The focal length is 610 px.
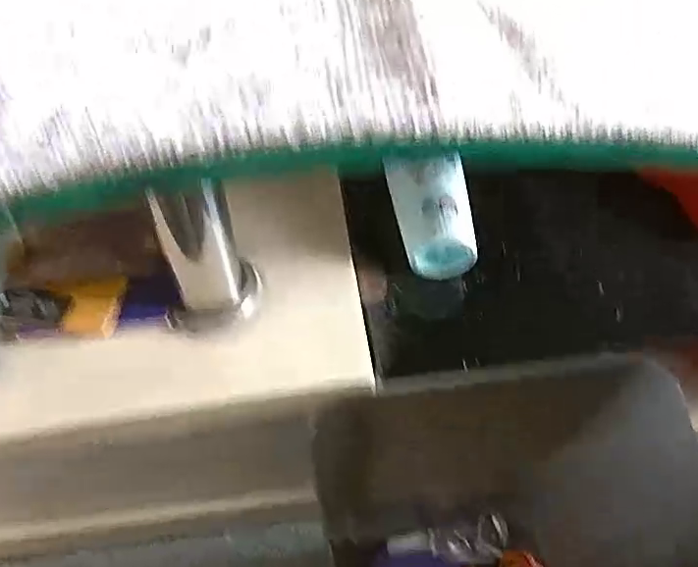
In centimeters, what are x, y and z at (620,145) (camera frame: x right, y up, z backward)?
(7.7, 4.4, -16.3)

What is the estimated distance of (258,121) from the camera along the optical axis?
0.513 ft

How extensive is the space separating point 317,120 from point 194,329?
7.10 inches

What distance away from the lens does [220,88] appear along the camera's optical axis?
6.54 inches

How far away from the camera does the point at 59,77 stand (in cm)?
17.8

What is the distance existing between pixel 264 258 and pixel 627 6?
22.6 cm

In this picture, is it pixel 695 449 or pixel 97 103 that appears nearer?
pixel 97 103

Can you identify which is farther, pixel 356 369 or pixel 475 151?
pixel 356 369

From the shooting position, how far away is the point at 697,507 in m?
0.25

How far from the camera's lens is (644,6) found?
0.22 m

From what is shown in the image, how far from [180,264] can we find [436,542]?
0.30 metres

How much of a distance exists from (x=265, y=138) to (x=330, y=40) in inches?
2.00

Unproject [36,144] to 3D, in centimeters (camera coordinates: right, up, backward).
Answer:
(-9.1, 4.4, -15.6)

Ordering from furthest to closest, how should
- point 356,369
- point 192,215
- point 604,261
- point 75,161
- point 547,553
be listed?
point 547,553 → point 604,261 → point 356,369 → point 192,215 → point 75,161

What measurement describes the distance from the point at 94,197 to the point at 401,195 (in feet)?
0.70

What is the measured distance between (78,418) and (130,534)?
0.21 m

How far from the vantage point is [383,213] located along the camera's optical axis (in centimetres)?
37.1

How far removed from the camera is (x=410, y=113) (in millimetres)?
159

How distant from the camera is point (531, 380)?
289mm

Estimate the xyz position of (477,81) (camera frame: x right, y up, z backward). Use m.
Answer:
(0.035, 0.060, -0.169)

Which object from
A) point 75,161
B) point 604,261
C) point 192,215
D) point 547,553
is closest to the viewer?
point 75,161

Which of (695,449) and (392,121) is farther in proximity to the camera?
(695,449)

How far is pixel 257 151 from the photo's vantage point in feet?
0.50
